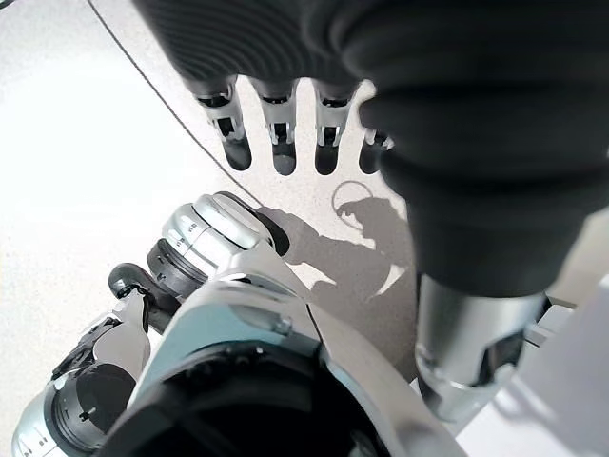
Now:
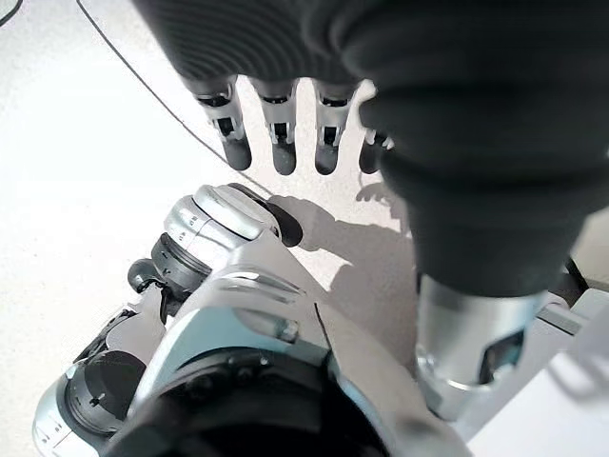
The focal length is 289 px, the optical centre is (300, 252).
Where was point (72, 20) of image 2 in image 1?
[71, 22]
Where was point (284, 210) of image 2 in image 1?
[273, 222]
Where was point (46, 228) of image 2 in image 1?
[23, 227]
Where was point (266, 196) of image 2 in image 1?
[256, 206]
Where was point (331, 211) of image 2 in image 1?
[315, 226]
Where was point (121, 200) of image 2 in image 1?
[107, 202]
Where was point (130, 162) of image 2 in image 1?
[120, 165]
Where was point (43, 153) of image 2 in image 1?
[27, 150]
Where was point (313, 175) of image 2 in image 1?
[301, 190]
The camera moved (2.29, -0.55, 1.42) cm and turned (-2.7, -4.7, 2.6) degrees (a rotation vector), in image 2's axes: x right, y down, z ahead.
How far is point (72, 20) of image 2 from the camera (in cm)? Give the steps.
Same point in image 1: (71, 22)
Lens distortion: small
Without the rotation = (71, 22) rotated by (2.7, 4.7, -2.6) degrees = (90, 24)
Shift in x = 90 − 72 = 18 px
Pixels from centre = 90 − 300 = -210 px
Depth = (focal length × move right − pixels from centre × move ahead) / shift = (289 × 2.29 − (-210) × 1.42) / 18 = (661.81 − (-298.2)) / 18 = 960.01 / 18 = 53.3 cm
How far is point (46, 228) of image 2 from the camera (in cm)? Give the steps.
Same point in image 1: (23, 227)
Lens distortion: small
Without the rotation = (23, 227) rotated by (2.7, 4.7, -2.6) degrees = (63, 227)
Shift in x = 63 − 46 = 17 px
Pixels from centre = 63 − 300 = -237 px
Depth = (focal length × move right − pixels from centre × move ahead) / shift = (289 × 2.29 − (-237) × 1.42) / 17 = (661.81 − (-336.54)) / 17 = 998.35 / 17 = 58.7 cm
